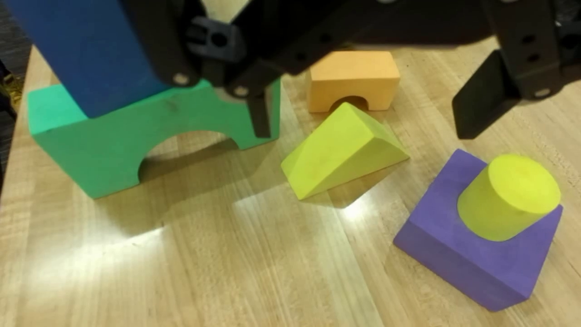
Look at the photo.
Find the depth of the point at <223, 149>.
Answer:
25.7 cm
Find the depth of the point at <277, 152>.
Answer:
25.8 cm
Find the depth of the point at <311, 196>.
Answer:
23.6 cm
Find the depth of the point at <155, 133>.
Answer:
20.3 cm
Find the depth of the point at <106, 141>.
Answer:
19.4 cm
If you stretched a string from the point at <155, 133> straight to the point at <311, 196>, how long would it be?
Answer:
11.0 cm
